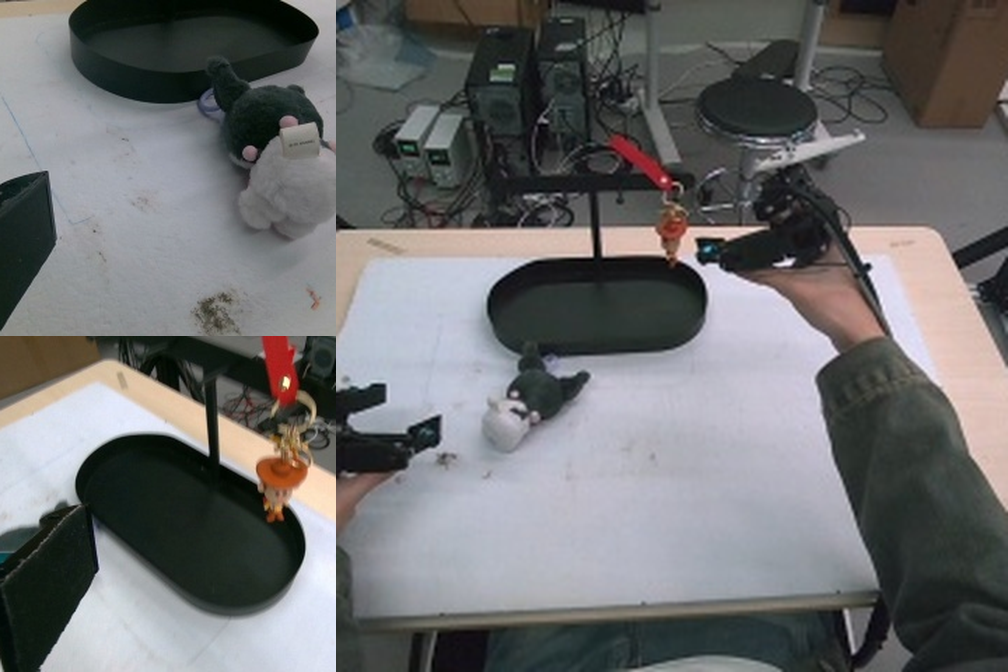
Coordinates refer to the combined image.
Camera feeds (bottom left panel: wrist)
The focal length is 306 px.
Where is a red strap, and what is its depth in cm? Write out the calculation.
Pixel: (277, 357)
Edge pixels: (268, 372), (294, 368)
Apparent span = sqrt((294 - 268)^2 + (372 - 368)^2) = 26 px
Real span: about 1.7 cm
Depth = focal length * real span / apparent span = 306 * 1.7 / 26 = 20.0 cm
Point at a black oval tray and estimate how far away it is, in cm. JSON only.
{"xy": [136, 486], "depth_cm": 40.0}
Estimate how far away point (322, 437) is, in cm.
136.1
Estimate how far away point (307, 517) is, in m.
0.363
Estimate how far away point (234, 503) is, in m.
0.376
